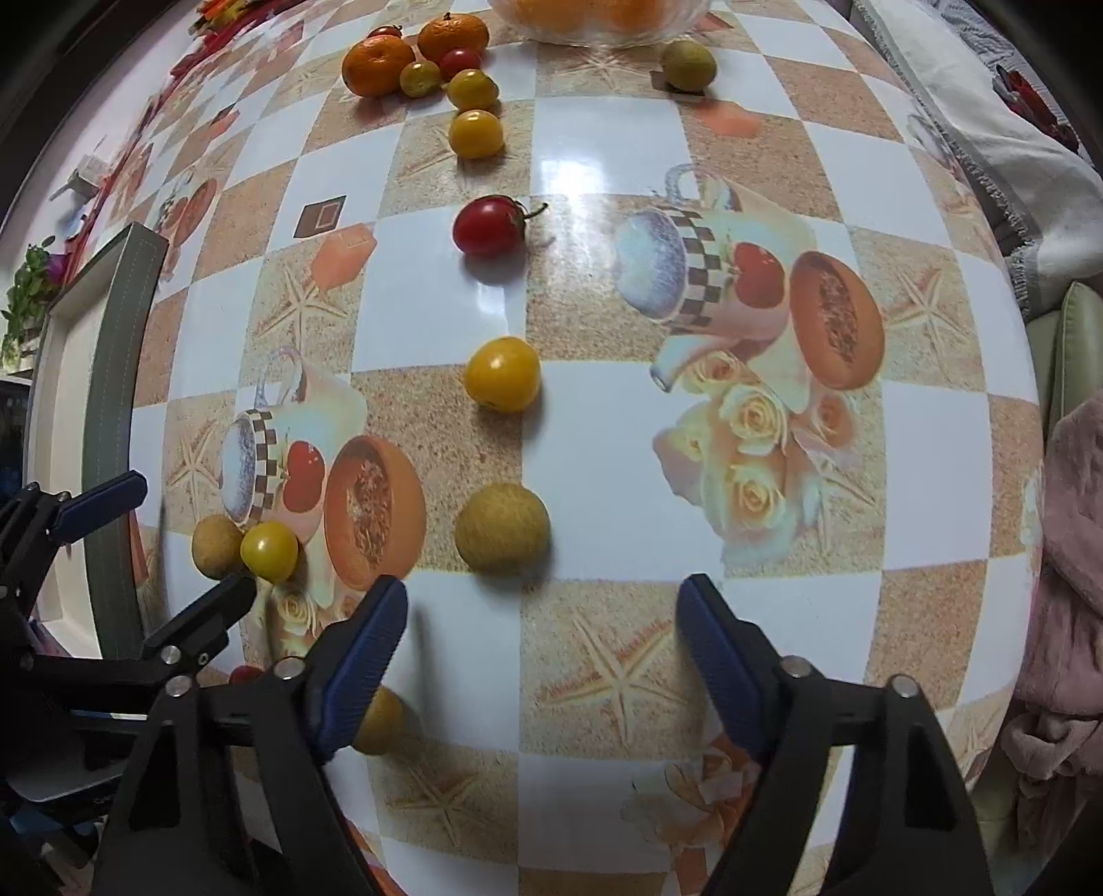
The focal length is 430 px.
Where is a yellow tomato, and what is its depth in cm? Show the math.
Pixel: (501, 373)
Opposite edges: (492, 410), (515, 337)
Span in the image = sqrt((515 - 492)^2 + (410 - 337)^2) = 77 px
Actual span ≈ 2.1 cm
Distance = focal length * actual span / span in the image = 430 * 2.1 / 77 = 11.7 cm
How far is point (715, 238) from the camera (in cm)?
12.1
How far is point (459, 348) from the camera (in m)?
0.131
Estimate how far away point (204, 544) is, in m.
0.121
